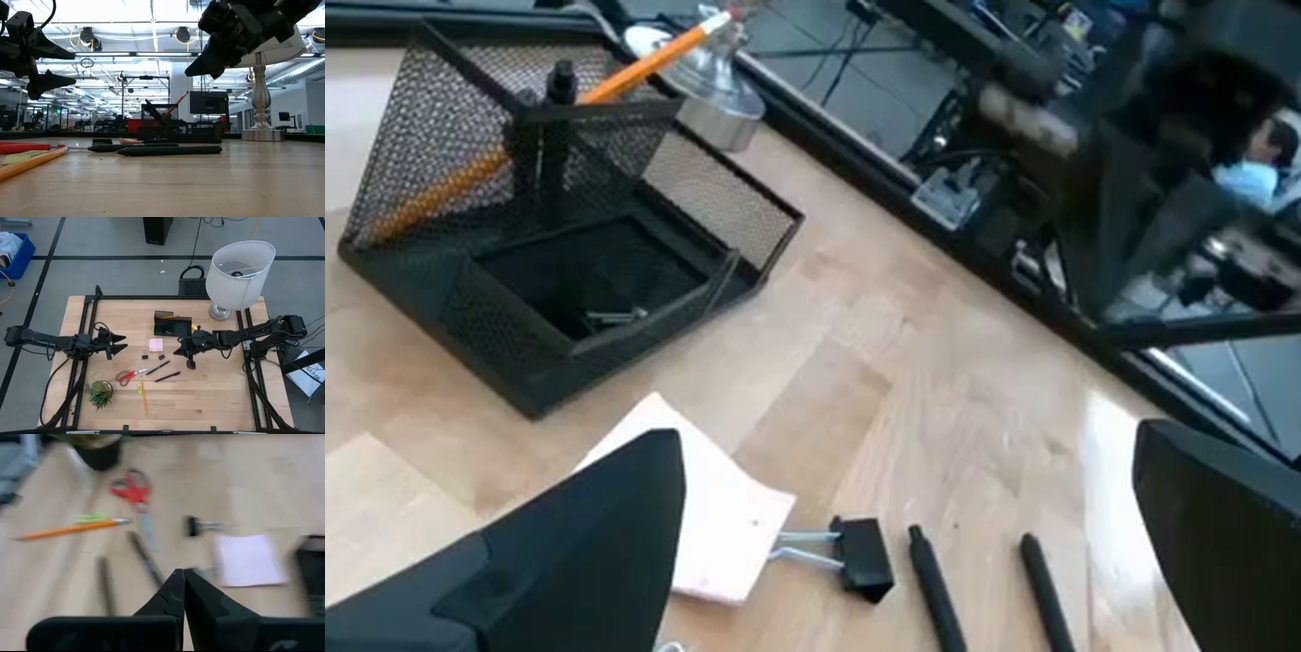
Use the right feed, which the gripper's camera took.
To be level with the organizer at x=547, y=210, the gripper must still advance 21.8 cm.
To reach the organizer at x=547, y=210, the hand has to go left.
